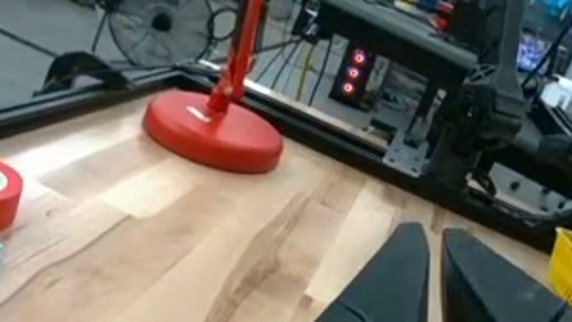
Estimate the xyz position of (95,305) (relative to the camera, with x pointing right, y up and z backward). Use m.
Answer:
(-0.110, -0.085, -0.384)

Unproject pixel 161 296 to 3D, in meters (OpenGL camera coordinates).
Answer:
(-0.077, -0.086, -0.408)

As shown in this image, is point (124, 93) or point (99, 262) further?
point (124, 93)

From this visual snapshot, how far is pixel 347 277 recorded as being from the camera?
1.628 ft

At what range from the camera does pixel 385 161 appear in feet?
2.50

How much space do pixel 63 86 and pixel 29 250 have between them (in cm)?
30.9

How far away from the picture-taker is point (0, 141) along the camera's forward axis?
1.709ft

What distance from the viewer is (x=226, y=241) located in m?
0.49

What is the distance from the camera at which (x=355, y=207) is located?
62.3 cm

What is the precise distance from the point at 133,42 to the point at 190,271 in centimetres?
300.1

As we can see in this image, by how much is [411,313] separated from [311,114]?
0.77 meters

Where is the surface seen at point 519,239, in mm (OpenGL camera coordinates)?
(292, -99, -735)

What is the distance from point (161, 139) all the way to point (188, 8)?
9.360 feet

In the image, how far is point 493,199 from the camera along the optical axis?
77.2 cm

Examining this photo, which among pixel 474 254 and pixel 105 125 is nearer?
pixel 474 254

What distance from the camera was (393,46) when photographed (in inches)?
41.67

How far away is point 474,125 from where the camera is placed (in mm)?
724

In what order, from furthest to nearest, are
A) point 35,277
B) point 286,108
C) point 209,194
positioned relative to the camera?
point 286,108 → point 209,194 → point 35,277

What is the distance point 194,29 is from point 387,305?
3.35m

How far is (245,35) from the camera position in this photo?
25.50 inches

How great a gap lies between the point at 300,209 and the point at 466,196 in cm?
27.8

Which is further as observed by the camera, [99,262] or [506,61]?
[506,61]

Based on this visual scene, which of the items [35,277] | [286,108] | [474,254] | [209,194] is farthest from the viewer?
[286,108]
